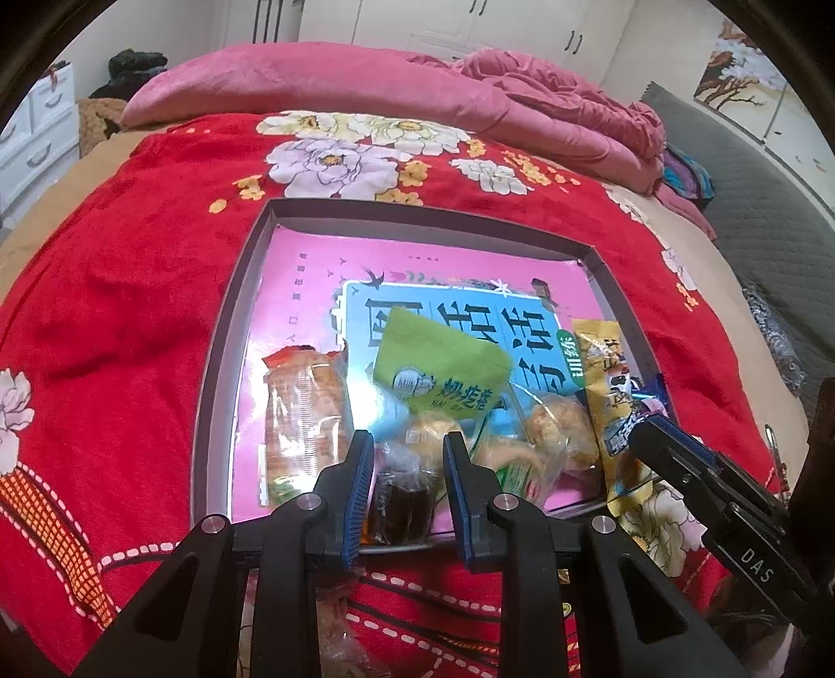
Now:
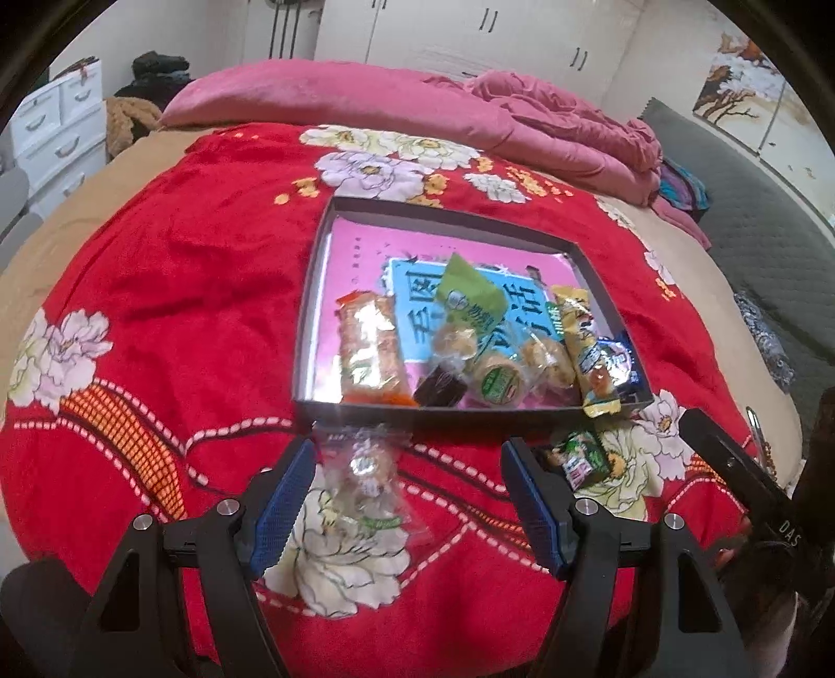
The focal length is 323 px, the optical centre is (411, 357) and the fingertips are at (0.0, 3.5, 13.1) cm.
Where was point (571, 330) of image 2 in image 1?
[598, 390]
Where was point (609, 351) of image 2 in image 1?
[642, 408]
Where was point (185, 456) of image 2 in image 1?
[101, 576]
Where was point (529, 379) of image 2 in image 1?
[546, 467]
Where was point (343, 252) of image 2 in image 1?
[281, 276]
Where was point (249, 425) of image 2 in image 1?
[157, 548]
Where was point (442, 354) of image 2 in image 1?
[403, 455]
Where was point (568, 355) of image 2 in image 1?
[590, 423]
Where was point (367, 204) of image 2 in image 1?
[320, 206]
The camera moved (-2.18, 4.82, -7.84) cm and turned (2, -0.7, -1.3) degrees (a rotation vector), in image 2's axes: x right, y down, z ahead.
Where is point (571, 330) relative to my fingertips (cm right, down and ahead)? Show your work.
Match in image 1: (598, 390)
Lens distortion: too large to triangulate
Estimated depth ≈ 23.8 cm
Right of the camera ≈ 13.0 cm
Down from the camera ≈ -2.2 cm
Offset = (right, down, depth) - fingertips = (13.0, -2.2, 23.8) - (0.0, 3.5, 13.1) = (13.0, -5.7, 10.7) cm
Is that point where the fingertips would close? no
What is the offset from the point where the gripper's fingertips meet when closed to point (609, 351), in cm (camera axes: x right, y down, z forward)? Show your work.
Match in image 1: (642, 408)
Lens distortion: too large to triangulate
Estimated depth ≈ 24.3 cm
Right of the camera ≈ 17.3 cm
Down from the camera ≈ -0.6 cm
Offset = (right, down, depth) - fingertips = (17.3, -0.6, 24.3) - (0.0, 3.5, 13.1) = (17.3, -4.1, 11.2) cm
Is that point where the fingertips would close? no
